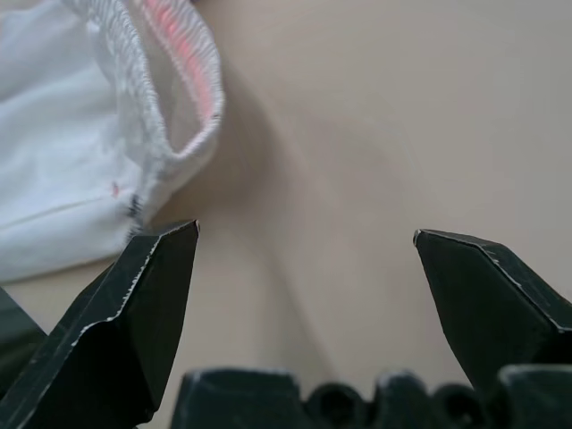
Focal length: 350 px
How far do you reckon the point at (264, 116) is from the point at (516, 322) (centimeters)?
17.7

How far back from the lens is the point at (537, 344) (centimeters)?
5.8

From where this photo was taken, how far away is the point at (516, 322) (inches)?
2.5

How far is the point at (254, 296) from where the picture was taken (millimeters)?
160

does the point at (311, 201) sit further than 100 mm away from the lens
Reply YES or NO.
YES

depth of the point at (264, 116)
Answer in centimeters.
21.3

